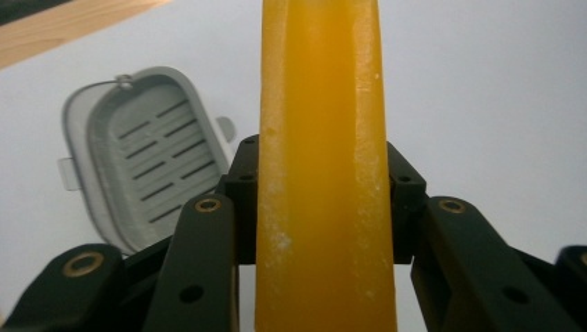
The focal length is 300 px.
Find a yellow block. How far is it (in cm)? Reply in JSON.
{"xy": [324, 256], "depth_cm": 7.0}
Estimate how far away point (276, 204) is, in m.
0.073
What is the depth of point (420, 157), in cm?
25.8
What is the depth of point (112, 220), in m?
0.187
